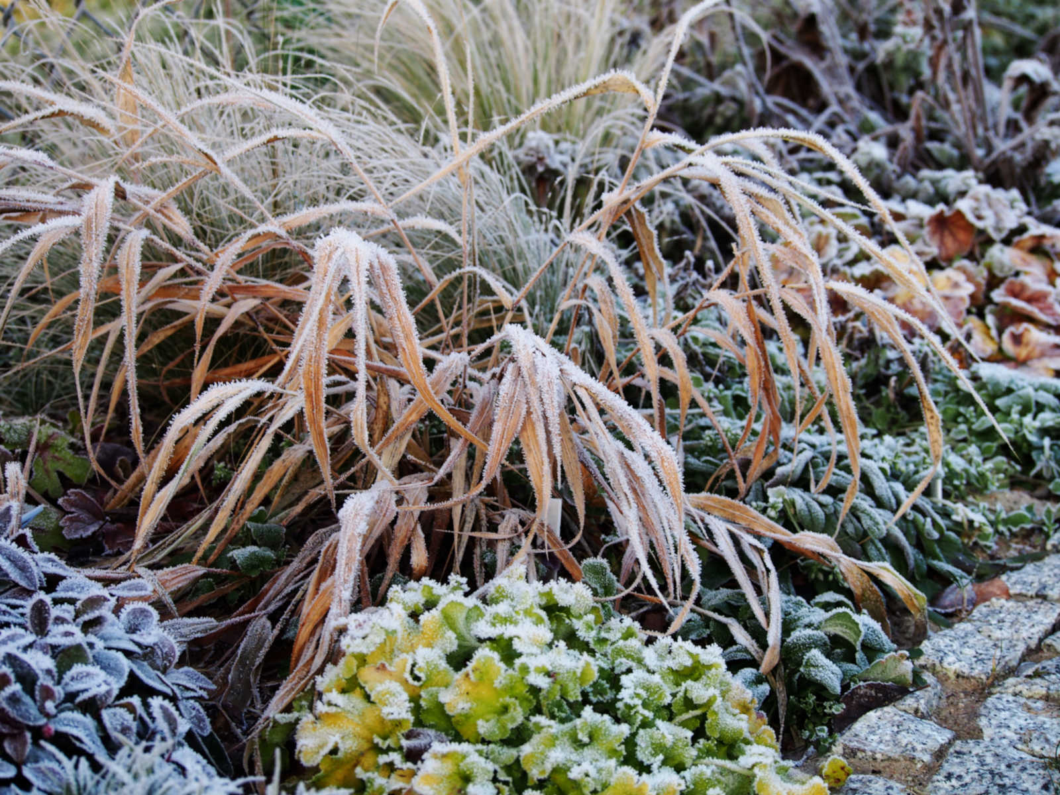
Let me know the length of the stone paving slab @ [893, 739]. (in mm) 86 mm
